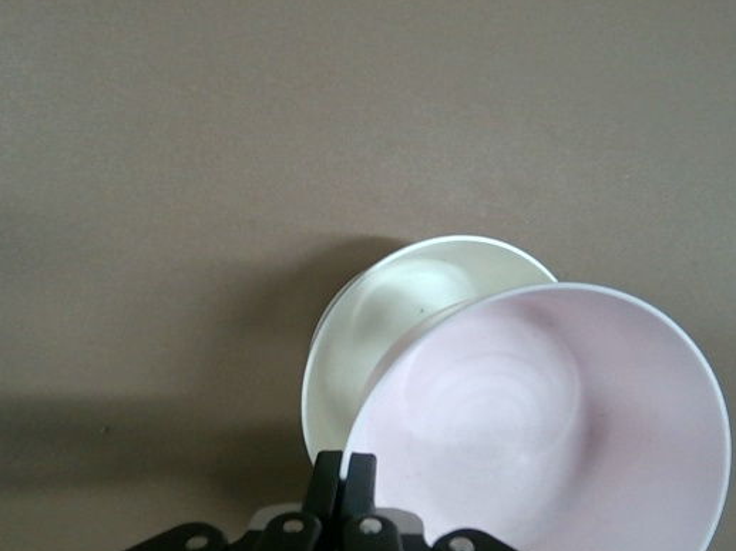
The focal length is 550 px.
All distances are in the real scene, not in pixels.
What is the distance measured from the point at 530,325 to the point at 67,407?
0.569 ft

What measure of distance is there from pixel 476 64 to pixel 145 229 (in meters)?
0.152

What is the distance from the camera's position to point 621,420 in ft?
0.581

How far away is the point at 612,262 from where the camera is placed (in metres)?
0.271

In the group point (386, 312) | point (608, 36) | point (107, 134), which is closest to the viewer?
point (107, 134)

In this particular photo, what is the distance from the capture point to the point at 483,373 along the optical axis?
0.183m

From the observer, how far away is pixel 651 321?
151 mm

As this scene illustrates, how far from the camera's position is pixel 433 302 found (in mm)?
236

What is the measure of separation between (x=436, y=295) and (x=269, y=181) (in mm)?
83

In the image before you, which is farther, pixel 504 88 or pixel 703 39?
pixel 703 39

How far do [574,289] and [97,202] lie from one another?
167 mm

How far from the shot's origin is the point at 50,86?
0.195 meters

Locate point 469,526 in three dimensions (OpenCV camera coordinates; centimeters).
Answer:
(3.6, 8.8, 18.9)

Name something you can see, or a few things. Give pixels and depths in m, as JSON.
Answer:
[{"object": "pink bowl", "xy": [548, 434], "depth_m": 0.189}, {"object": "white bowl", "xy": [373, 335], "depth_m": 0.235}]

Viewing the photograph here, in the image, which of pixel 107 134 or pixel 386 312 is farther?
pixel 386 312

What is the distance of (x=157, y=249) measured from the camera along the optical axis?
0.211 metres

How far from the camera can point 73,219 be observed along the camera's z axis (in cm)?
20.2

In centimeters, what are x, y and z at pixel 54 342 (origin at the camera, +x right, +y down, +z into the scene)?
(-11.6, 2.5, 20.5)
